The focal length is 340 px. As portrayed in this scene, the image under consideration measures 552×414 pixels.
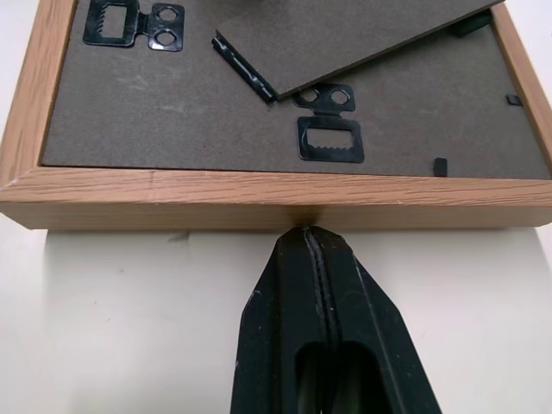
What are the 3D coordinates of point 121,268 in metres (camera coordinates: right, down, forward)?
(-0.044, 0.018, 0.099)

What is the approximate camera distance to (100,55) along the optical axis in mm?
99

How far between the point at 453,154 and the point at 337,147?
0.127 ft

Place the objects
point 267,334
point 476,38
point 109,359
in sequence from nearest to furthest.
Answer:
1. point 267,334
2. point 109,359
3. point 476,38

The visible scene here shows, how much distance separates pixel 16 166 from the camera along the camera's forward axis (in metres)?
0.08

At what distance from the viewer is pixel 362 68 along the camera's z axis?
114 millimetres

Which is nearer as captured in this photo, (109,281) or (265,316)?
(265,316)

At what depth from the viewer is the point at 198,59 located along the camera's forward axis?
0.340ft

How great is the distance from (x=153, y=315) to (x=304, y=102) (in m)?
0.08

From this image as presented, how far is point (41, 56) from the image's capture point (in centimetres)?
9.4

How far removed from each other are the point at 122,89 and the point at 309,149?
0.181 feet

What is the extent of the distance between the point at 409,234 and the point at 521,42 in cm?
9.1

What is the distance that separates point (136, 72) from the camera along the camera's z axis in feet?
0.32

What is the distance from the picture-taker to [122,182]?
8.1 cm

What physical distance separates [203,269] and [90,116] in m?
0.05

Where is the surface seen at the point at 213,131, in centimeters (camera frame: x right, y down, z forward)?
(-1.6, -2.1, 9.3)

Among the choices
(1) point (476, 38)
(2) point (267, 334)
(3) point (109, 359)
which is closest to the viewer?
(2) point (267, 334)

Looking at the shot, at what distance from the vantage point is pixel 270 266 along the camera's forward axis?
8.2cm

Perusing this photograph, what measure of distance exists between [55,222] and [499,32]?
0.555ft

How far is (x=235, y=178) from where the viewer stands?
0.282 feet

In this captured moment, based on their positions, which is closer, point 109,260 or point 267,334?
point 267,334

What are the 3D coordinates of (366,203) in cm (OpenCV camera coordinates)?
(2.5, -0.1, 9.0)

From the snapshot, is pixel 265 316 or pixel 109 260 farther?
pixel 109 260
